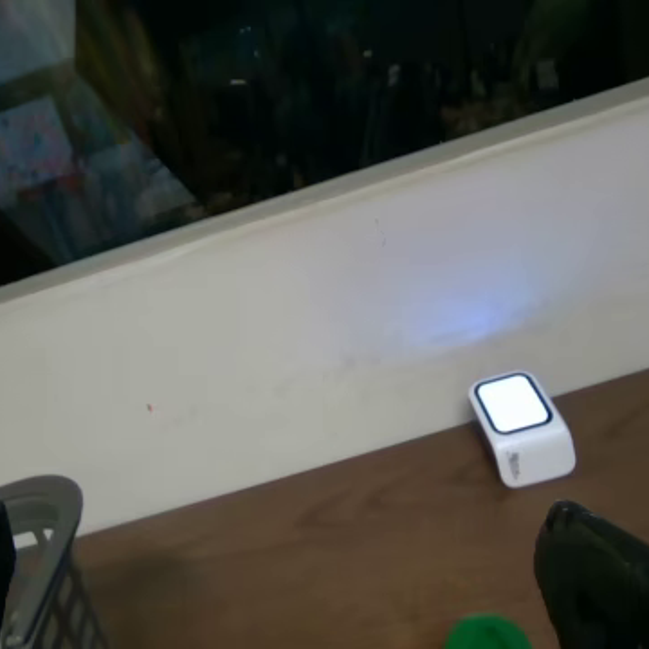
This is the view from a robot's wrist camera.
Operator: Where's the basket at (51, 619) relative to you, gripper frame, all three ways (cm)? Just the number. Positive means right and down and forward.
Robot: (-14.5, +27.4, +18.9)
